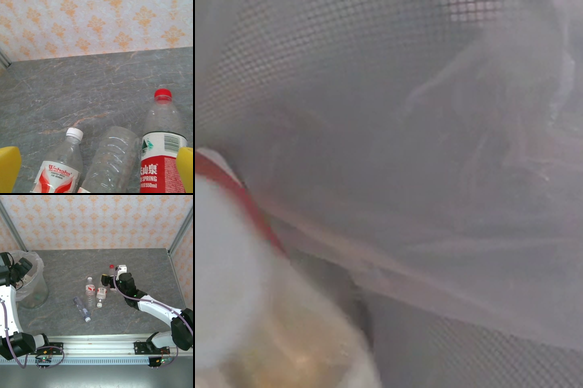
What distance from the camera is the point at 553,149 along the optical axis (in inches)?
7.64

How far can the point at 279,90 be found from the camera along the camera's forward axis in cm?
28.0

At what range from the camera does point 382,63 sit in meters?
0.24

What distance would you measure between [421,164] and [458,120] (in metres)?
0.03

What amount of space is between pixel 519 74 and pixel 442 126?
0.04 metres

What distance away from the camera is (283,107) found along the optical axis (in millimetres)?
288

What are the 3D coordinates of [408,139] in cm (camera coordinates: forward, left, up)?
(25.2, -0.8, 2.1)

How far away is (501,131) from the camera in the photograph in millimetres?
209

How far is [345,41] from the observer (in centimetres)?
24.0

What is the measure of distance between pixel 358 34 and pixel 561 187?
0.09 meters

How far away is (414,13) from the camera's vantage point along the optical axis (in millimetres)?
214

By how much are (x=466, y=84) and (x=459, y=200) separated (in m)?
0.05

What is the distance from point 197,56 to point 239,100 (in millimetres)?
34

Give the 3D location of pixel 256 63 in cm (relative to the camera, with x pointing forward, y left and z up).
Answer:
(26.7, 5.2, 5.2)

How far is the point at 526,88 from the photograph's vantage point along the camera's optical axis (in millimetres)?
194

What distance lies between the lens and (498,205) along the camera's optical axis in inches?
8.76

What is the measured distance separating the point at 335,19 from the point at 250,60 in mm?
48

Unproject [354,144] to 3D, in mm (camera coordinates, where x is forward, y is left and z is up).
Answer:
(278, 14, 21)
